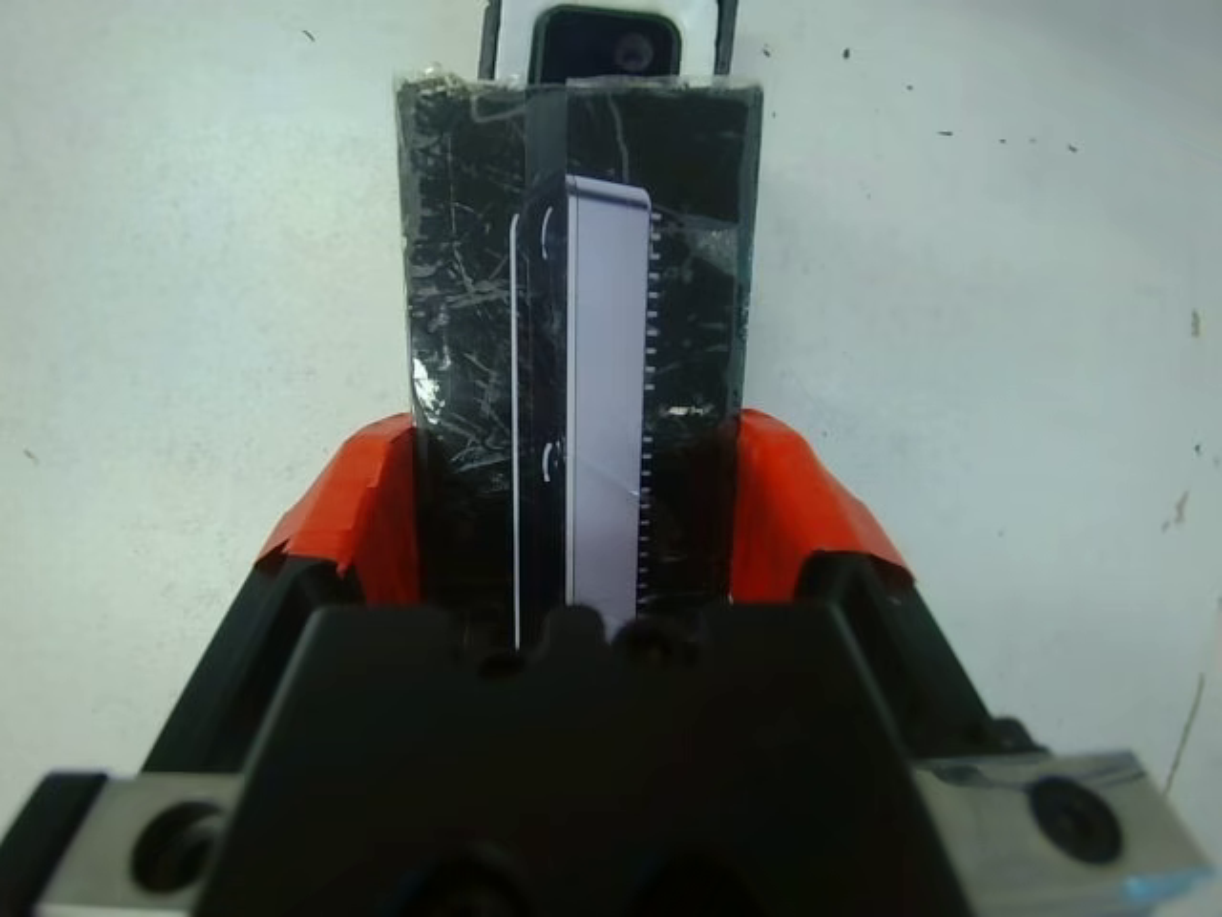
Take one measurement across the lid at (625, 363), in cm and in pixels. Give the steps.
True span ~ 5.8 cm
Opposite edges: (412, 360), (741, 365)
Apparent span = sqrt((741 - 412)**2 + (365 - 360)**2) = 329 px
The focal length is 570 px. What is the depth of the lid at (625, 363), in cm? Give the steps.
Depth = focal length * true span / apparent span = 570 * 5.8 / 329 = 10.0 cm
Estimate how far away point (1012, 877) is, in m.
0.044
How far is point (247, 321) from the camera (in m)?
0.133
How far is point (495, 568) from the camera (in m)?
0.110
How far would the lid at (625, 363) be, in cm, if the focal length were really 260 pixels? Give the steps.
Depth = focal length * true span / apparent span = 260 * 5.8 / 329 = 4.6 cm
